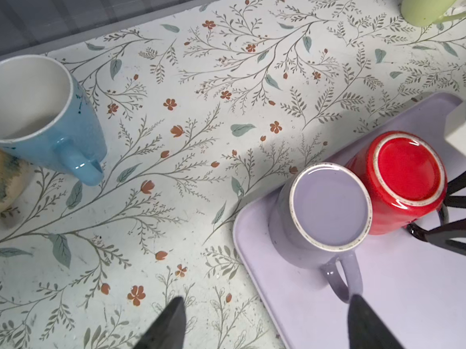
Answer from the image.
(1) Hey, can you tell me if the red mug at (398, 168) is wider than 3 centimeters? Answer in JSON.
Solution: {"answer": true}
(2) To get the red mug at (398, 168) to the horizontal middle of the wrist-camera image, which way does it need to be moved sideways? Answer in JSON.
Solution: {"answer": "left"}
